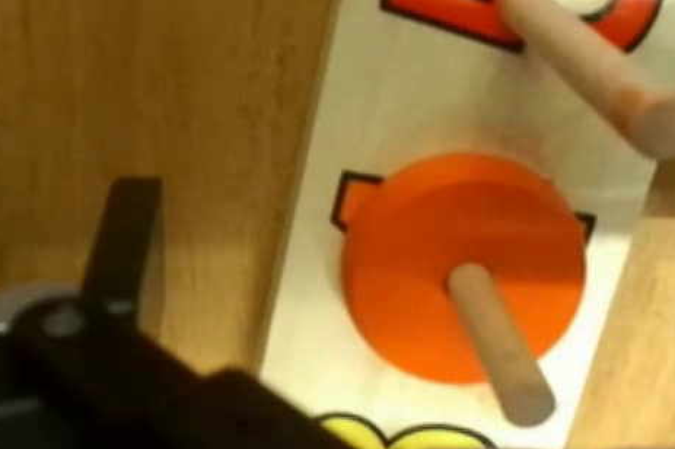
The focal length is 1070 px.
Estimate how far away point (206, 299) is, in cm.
18.9
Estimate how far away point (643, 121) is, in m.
0.111
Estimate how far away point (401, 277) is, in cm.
16.8
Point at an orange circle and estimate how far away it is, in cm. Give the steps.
Position in the image: (464, 209)
Edge pixels: (341, 268), (583, 268)
Apparent span = 583 - 341 = 242 px
Actual span ~ 3.7 cm
Distance = focal length * actual span / apparent span = 1070 * 3.7 / 242 = 16.4 cm
